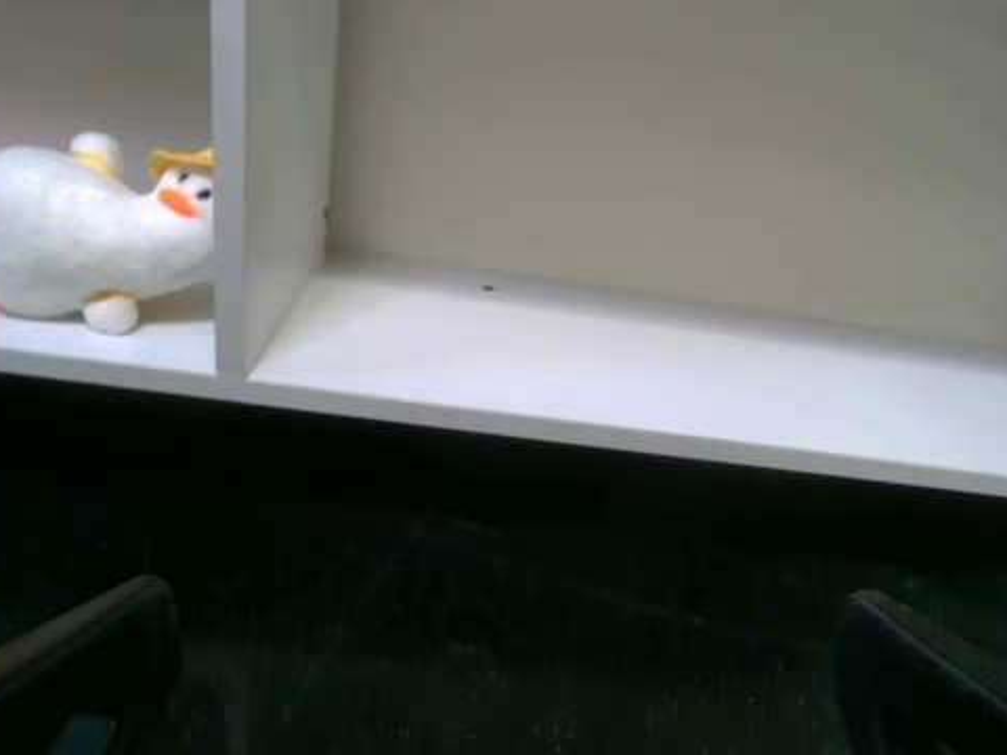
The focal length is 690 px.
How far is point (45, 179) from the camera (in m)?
0.291
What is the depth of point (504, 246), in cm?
47.6
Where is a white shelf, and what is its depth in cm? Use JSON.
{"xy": [678, 378], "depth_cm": 37.3}
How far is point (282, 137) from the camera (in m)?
0.312
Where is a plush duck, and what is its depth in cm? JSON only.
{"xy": [72, 233], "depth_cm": 29.1}
